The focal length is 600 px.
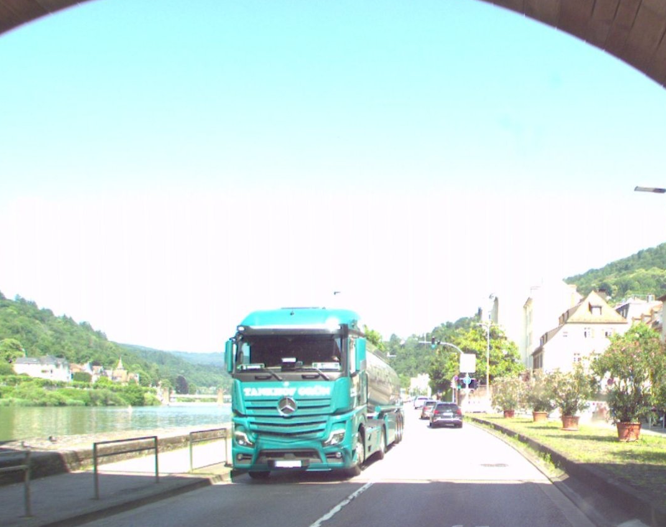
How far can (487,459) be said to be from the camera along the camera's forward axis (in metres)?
15.5

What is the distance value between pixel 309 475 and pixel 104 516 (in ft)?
16.8

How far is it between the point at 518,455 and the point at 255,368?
817 cm

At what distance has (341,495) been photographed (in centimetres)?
1020

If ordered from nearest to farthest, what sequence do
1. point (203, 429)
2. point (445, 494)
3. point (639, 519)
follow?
point (639, 519), point (445, 494), point (203, 429)

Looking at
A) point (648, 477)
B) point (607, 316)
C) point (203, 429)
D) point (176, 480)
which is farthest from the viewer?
point (607, 316)

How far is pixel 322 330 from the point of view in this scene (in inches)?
507

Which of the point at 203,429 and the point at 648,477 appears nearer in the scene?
the point at 648,477

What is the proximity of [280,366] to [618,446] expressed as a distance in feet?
28.6

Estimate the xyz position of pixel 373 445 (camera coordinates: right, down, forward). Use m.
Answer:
(0.99, 4.45, 14.79)

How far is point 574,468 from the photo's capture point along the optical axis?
1025 centimetres

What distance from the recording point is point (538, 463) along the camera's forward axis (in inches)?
531

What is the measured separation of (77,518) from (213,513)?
5.66ft

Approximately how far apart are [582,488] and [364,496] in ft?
12.1

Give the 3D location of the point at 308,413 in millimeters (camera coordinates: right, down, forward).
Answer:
(-458, 2909, 12039)

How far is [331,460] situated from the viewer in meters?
12.1

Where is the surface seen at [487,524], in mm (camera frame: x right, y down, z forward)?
(1912, 3214, 7008)

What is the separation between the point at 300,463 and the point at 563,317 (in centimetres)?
6765

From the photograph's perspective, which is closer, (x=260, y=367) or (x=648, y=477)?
(x=648, y=477)

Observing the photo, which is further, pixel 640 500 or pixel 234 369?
pixel 234 369

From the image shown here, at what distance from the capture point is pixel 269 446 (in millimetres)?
12333

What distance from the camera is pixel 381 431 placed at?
16021mm

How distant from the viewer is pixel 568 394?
2299 centimetres
